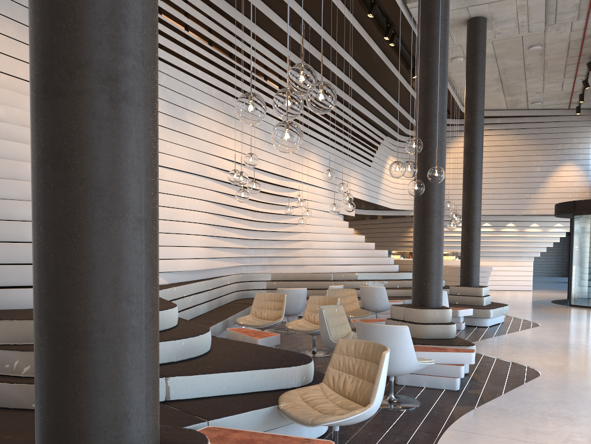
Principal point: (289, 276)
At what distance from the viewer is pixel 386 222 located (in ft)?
66.1

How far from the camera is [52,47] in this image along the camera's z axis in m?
1.42

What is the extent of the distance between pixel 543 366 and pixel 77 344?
6.17 m

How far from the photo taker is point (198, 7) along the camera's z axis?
7698 millimetres

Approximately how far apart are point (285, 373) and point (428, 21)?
480 centimetres

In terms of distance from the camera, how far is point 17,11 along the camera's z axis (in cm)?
497

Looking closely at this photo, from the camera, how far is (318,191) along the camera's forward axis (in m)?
11.8

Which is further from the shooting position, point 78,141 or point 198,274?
point 198,274

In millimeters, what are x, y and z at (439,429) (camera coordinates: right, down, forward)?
(1184, 1200, 4020)

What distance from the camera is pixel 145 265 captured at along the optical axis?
61.0 inches

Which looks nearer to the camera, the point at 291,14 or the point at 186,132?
the point at 186,132

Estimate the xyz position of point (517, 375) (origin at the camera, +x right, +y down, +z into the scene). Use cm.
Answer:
(261, 112, 582)

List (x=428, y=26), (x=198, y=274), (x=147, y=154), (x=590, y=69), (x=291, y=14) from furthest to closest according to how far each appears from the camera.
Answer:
(x=590, y=69) → (x=291, y=14) → (x=198, y=274) → (x=428, y=26) → (x=147, y=154)

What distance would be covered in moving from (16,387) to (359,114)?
42.1 feet

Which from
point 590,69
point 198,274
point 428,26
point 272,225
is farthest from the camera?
point 590,69

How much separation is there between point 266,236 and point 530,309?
694 cm

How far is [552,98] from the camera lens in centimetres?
1565

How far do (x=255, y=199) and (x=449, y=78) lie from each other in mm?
7694

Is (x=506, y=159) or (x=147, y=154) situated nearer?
(x=147, y=154)

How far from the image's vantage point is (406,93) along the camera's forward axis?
46.3 ft

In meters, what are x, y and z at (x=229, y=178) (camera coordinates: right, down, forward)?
(-0.67, -1.10, 5.70)

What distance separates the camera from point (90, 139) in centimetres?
143

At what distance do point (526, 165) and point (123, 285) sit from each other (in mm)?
18273
